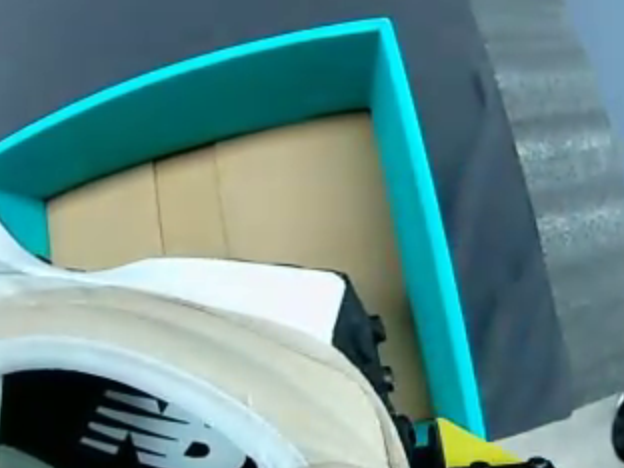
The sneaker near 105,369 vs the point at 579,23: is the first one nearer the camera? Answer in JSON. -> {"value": true}
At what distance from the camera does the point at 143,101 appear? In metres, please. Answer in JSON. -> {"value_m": 0.271}
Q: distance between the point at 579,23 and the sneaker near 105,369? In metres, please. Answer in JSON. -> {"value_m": 1.040}
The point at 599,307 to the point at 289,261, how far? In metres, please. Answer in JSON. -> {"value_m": 0.301}
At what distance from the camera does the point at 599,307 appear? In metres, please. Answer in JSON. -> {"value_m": 0.338}
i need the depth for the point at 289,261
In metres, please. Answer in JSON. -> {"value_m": 0.362}
